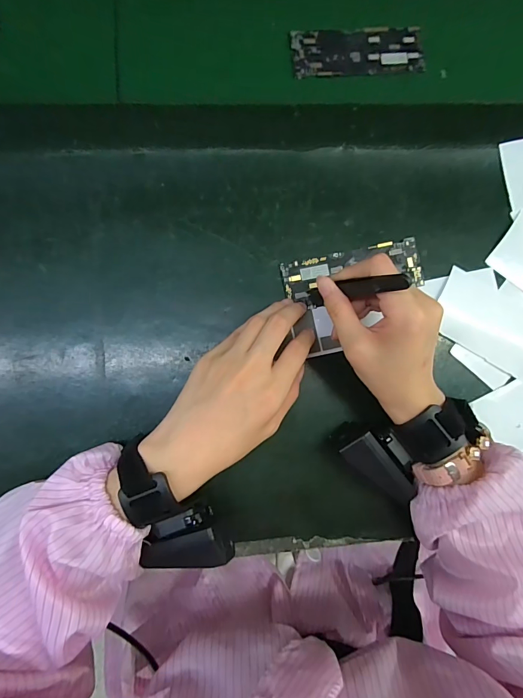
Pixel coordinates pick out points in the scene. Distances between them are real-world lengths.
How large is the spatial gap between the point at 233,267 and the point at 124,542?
225mm

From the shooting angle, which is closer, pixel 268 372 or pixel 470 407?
pixel 268 372

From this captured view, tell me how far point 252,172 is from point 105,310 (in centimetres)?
17.5

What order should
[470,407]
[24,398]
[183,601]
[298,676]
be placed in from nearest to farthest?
[298,676], [24,398], [470,407], [183,601]

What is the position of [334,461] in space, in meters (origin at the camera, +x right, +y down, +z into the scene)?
(0.064, 0.099, 0.321)

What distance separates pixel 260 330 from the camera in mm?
273

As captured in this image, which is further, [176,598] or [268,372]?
[176,598]

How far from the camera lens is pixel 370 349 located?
0.25 metres

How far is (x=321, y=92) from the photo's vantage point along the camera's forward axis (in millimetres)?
331

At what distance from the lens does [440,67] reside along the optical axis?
35.3 cm

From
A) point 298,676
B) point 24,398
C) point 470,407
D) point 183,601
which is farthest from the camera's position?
point 183,601

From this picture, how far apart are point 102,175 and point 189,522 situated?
290 mm

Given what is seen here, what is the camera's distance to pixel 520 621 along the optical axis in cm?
25.3

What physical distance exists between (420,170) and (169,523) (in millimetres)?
366

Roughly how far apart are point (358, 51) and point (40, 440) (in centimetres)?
44.4

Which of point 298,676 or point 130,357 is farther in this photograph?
point 130,357

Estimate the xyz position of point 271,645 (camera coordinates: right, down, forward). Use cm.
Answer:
(0.7, 20.5, 25.4)

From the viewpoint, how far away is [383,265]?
24.0 centimetres

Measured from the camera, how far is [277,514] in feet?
1.05

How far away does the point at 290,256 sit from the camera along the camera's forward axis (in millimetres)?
323

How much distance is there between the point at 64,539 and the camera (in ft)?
0.78

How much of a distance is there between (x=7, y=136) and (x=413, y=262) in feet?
1.19

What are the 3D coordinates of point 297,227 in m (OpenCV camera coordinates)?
(0.032, -0.108, 0.326)
